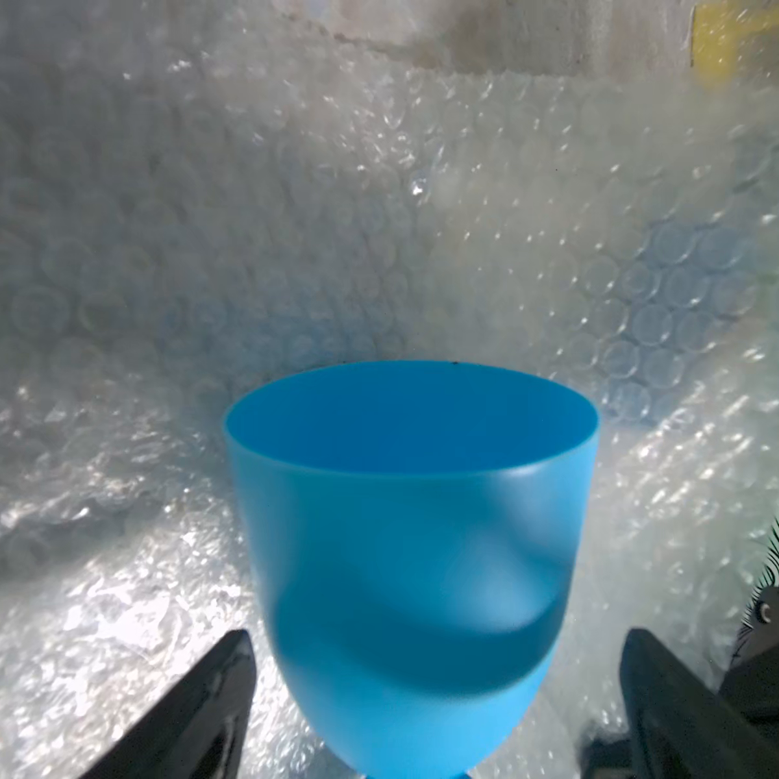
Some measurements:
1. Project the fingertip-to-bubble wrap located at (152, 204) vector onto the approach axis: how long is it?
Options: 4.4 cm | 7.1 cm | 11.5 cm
4.4 cm
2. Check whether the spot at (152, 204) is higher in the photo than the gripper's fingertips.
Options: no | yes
yes
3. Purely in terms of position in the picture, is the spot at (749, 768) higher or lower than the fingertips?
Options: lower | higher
lower
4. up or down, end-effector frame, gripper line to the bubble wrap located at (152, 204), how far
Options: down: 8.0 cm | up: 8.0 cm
up: 8.0 cm
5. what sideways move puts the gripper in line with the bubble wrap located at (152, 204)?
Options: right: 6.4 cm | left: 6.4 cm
left: 6.4 cm
